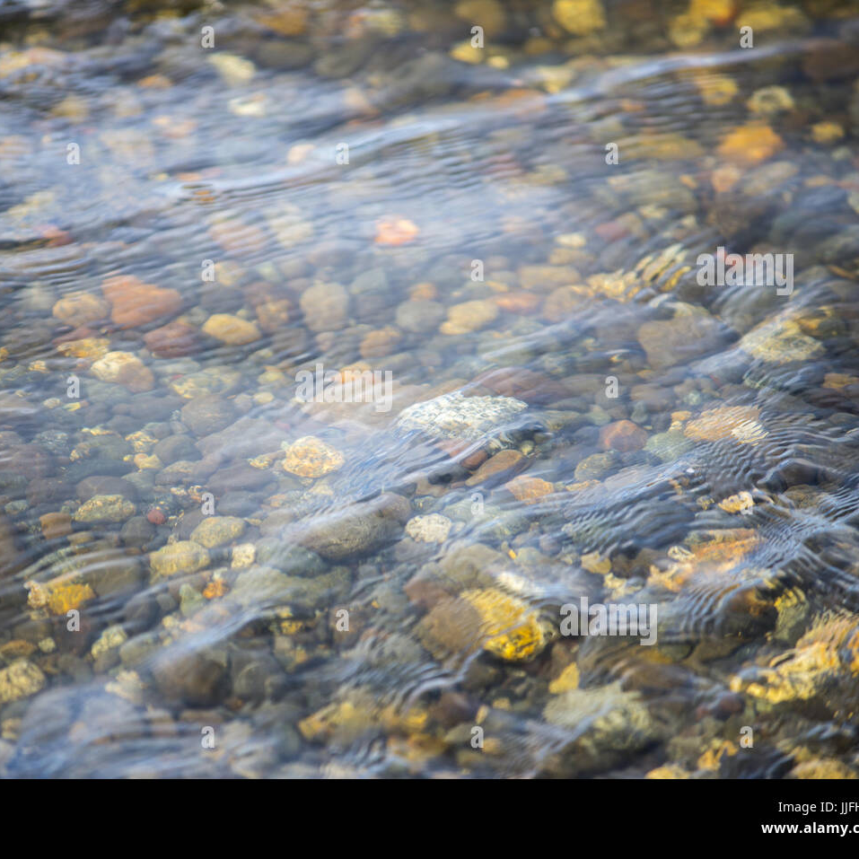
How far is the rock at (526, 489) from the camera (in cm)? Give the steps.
Endpoints: (504, 484), (551, 494)
Real span ≈ 17.1 cm
Span in the image = √((551 - 504)² + (494 - 484)²) = 48 px
Focal length ≈ 750 px
Depth = focal length · real span / span in the image = 750 · 17.1 / 48 = 267.2 cm
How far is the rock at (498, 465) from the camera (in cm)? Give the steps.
Endpoints: (467, 485), (522, 453)
Real span ≈ 23.7 cm
Span in the image = √((522 - 467)² + (485 - 453)²) = 64 px
Depth = focal length · real span / span in the image = 750 · 23.7 / 64 = 277.7 cm
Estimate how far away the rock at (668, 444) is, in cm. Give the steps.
Endpoints: (645, 446), (692, 446)
Real span ≈ 17.7 cm
Span in the image = 692 - 645 = 47 px
Depth = focal length · real span / span in the image = 750 · 17.7 / 47 = 282.4 cm
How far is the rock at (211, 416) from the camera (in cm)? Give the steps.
Endpoints: (179, 415), (236, 415)
Real span ≈ 23.0 cm
Span in the image = 236 - 179 = 57 px
Depth = focal length · real span / span in the image = 750 · 23.0 / 57 = 302.6 cm
